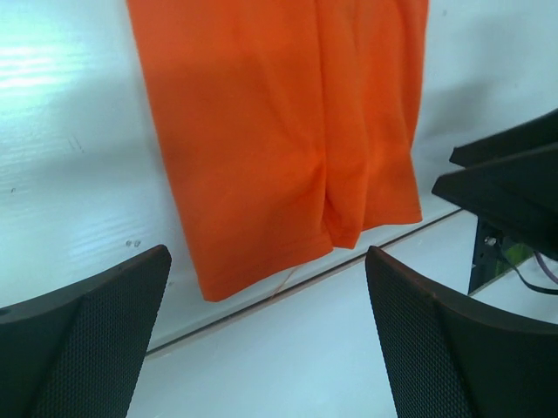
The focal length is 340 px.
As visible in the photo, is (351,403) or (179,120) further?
(351,403)

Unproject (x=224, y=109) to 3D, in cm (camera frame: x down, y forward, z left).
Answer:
(-6.5, 21.4, 3.4)

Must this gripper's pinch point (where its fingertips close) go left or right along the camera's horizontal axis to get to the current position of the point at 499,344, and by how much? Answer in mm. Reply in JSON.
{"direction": "right", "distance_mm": 44}

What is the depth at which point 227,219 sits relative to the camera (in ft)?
0.760

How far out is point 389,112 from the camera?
27.2 centimetres

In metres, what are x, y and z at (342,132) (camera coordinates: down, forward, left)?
(-0.057, 0.245, -0.045)

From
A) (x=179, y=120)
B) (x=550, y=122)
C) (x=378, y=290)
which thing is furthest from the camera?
(x=550, y=122)

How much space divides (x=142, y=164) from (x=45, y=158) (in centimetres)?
4.9

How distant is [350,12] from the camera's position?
0.236 m

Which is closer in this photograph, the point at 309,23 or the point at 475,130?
the point at 309,23

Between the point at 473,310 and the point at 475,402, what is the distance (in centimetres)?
2.0

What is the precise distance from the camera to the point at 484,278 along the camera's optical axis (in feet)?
1.432

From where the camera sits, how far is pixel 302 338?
0.996 ft

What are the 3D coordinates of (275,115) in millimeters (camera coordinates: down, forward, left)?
(-65, 231, 2)

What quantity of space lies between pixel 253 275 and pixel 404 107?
186 millimetres

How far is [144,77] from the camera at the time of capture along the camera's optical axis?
18.9 cm

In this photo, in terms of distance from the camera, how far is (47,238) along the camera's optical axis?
0.190m

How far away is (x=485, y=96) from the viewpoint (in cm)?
34.0

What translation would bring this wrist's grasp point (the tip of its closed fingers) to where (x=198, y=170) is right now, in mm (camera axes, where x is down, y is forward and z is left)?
(-43, 67, 45)

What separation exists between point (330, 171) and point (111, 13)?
0.165 meters

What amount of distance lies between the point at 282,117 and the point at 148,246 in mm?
123

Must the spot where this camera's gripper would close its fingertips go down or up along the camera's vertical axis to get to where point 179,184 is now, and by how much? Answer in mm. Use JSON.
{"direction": "up", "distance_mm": 34}

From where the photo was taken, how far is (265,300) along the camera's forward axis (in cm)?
27.7

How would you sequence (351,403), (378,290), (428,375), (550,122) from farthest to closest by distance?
(351,403), (550,122), (378,290), (428,375)

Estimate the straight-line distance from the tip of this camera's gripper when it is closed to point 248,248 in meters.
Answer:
0.093

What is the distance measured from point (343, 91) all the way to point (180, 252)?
15.7 centimetres

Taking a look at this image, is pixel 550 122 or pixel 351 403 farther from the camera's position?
pixel 351 403
